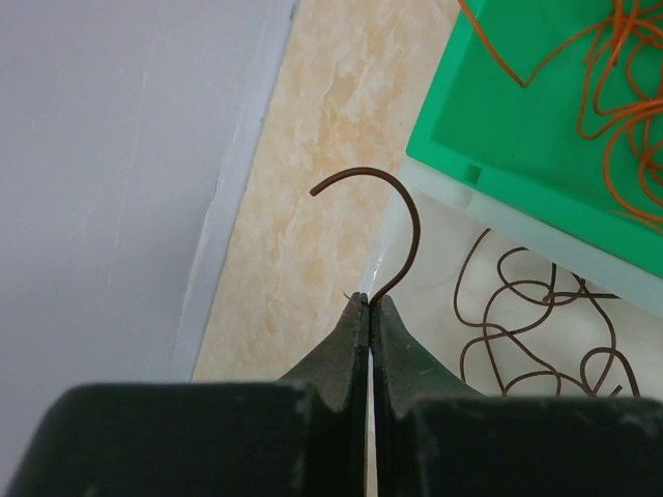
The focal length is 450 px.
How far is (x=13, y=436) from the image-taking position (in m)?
0.440

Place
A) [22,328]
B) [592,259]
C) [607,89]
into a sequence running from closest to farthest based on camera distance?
[592,259], [607,89], [22,328]

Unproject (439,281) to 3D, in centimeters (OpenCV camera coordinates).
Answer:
(5.9, 1.8, 24.0)

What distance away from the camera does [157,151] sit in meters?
0.400

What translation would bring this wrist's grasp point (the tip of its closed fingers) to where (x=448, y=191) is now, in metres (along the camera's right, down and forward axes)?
(0.033, -0.042, 0.027)

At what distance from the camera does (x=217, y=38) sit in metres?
0.377

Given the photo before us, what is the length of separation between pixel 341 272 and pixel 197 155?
0.192 meters

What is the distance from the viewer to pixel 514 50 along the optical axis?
0.185m

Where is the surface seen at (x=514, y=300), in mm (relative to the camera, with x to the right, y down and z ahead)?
(98, 28, 231)

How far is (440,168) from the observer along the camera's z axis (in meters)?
0.177

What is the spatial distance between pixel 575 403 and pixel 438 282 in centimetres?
21.1

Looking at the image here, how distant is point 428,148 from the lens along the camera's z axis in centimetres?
18.1

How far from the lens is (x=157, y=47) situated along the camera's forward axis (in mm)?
353

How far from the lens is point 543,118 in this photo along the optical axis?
0.709 ft

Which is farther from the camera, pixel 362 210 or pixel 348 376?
pixel 362 210

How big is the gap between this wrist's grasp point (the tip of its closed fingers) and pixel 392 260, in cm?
5.6

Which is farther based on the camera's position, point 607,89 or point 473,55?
point 607,89

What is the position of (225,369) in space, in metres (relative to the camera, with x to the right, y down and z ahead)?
(-0.103, 0.119, 0.451)

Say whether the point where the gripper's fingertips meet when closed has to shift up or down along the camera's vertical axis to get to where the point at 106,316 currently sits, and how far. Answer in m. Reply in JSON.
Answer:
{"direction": "down", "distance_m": 0.046}

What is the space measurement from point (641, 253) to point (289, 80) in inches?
12.33

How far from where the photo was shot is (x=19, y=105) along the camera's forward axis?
31.7cm

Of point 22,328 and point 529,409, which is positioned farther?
point 22,328

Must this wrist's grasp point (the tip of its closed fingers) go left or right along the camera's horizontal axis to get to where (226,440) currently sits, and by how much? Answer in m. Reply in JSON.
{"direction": "left", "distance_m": 0.021}

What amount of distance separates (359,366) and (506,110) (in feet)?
0.522

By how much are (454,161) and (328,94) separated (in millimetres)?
193

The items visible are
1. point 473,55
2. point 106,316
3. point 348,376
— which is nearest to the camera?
point 348,376

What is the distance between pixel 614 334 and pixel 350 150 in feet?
0.676
